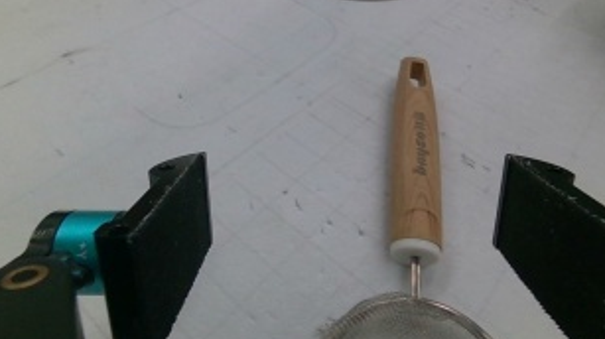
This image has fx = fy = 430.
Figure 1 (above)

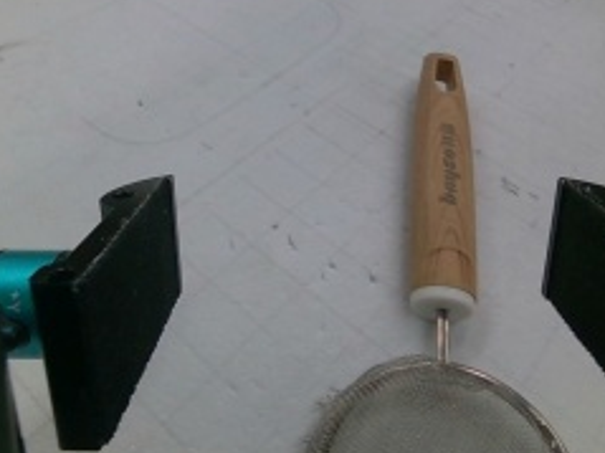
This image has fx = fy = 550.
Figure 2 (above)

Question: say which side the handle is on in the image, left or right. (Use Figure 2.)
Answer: Right

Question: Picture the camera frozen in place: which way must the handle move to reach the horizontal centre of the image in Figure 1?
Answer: Left

